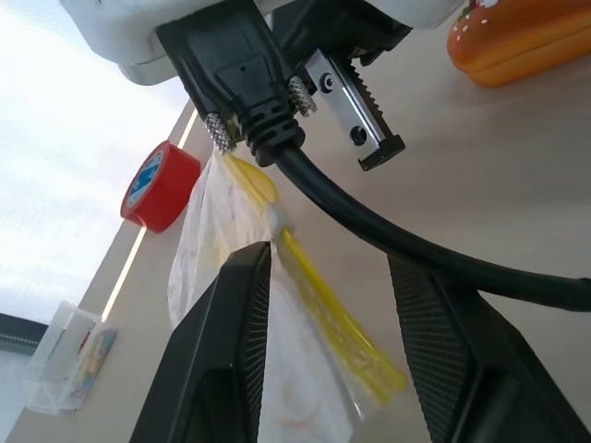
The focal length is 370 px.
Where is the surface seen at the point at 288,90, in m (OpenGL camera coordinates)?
(-0.002, 0.033, -0.090)

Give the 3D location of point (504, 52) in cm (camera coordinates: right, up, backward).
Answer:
(9.4, 7.8, -16.2)

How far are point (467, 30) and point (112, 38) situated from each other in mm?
156

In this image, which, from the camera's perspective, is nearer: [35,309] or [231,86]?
[231,86]

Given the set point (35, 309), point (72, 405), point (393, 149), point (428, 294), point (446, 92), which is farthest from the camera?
point (35, 309)

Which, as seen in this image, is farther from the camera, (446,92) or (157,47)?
(446,92)

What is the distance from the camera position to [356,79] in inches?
5.57

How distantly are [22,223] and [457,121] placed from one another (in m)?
0.80

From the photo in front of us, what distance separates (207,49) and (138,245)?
0.47 m

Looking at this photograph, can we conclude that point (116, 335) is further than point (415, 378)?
Yes

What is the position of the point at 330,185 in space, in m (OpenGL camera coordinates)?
(0.008, 0.008, -0.079)

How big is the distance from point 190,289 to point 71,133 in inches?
25.78

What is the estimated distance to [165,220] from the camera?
452mm

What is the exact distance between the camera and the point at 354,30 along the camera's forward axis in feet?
0.43

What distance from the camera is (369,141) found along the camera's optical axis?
5.51 inches

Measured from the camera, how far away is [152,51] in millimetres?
91

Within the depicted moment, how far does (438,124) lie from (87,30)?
171 mm

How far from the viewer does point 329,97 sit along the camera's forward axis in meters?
0.15

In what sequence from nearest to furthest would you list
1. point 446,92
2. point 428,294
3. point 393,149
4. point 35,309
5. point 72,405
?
point 428,294 → point 393,149 → point 446,92 → point 72,405 → point 35,309

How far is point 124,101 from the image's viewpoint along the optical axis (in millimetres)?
785

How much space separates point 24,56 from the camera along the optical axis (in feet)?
2.20

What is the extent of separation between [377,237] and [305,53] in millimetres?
99

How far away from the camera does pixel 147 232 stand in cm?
50.6
